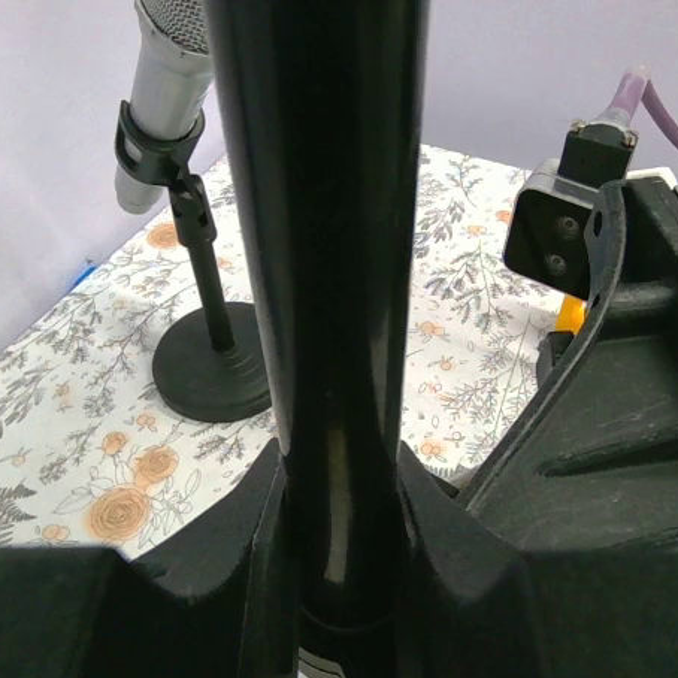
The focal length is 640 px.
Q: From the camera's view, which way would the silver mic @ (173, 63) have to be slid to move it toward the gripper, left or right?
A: right
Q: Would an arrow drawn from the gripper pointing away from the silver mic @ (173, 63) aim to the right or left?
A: right
